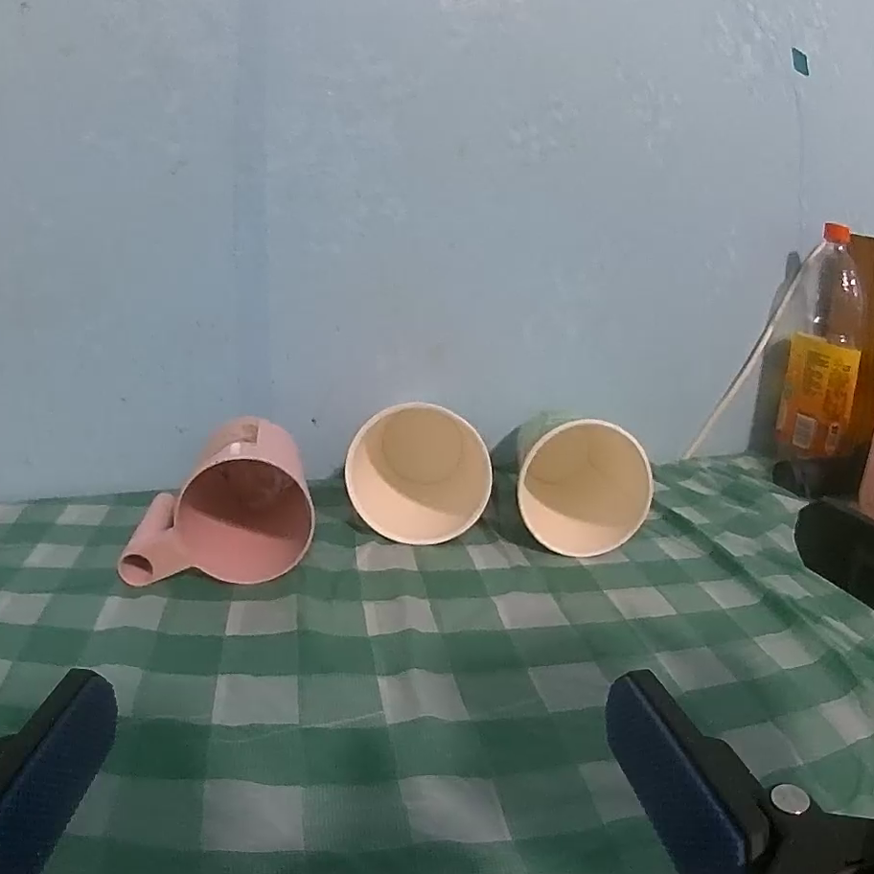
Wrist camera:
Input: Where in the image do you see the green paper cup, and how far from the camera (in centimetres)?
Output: <582, 499>, 37.6 cm
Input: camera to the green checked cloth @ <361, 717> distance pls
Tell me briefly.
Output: The green checked cloth @ <361, 717> is at a depth of 22.8 cm.
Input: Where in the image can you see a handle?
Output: <155, 543>
